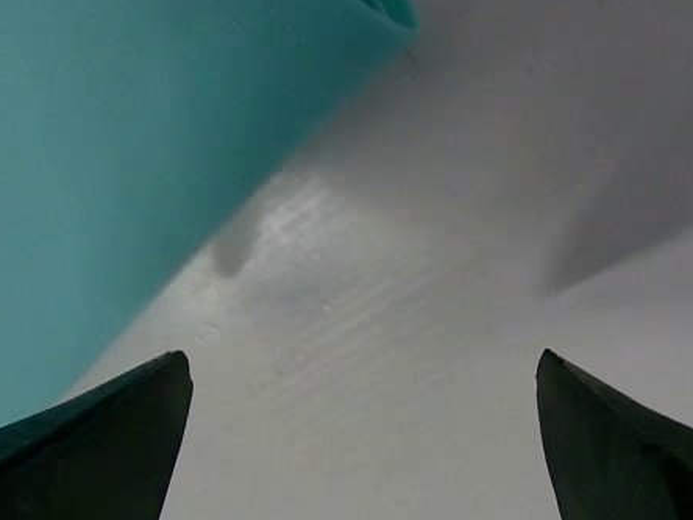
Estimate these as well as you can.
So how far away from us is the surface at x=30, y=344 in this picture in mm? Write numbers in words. one hundred eighty-two millimetres
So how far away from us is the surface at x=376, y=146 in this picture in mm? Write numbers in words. one hundred thirty-nine millimetres
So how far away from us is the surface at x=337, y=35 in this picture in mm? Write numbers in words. one hundred twenty-four millimetres
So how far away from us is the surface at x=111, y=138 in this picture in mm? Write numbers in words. one hundred forty-two millimetres
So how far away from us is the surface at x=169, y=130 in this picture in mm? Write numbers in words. one hundred thirty-nine millimetres
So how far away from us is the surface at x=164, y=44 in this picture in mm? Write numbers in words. one hundred twenty-seven millimetres
